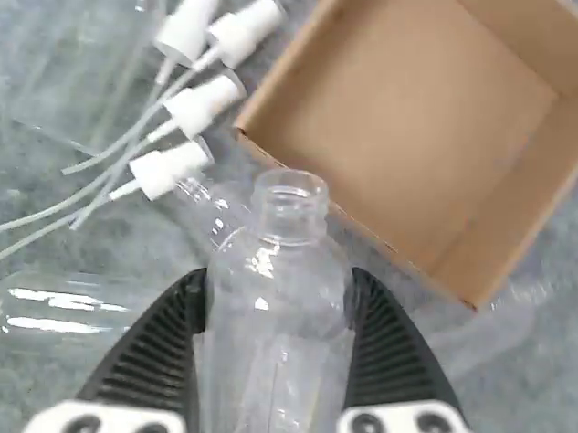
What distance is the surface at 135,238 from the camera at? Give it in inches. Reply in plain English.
9.7in, roughly.

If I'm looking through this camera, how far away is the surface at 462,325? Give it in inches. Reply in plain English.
It's about 10.2in away.

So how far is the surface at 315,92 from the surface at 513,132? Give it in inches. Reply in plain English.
Roughly 5.7in in a straight line.

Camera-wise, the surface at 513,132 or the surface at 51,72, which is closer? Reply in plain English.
The surface at 51,72 sits closer.

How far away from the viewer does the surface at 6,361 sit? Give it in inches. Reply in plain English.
Its depth is about 9.7in.

